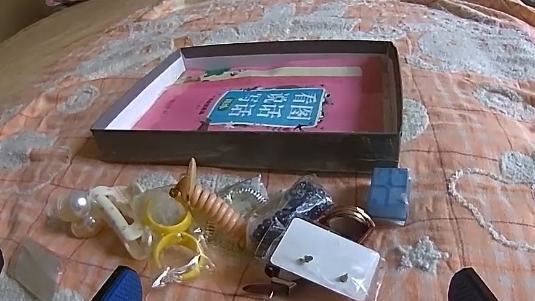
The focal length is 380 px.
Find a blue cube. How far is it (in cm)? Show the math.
Location: (389, 192)
Endpoints: (368, 191), (409, 197)
Span in the image = √((409 − 368)² + (197 − 191)²) = 41 px
Physical span ≈ 3.1 cm
Distance = focal length × physical span ÷ span in the image = 380 × 3.1 ÷ 41 = 28.7 cm
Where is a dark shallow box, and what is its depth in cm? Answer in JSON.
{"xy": [250, 152], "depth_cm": 32.6}
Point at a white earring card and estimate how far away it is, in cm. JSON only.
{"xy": [327, 258], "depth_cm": 23.3}
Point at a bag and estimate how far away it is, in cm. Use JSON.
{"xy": [170, 230], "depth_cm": 26.2}
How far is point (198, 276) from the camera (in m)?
0.26
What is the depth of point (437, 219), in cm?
26.9
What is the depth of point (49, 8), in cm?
144.9
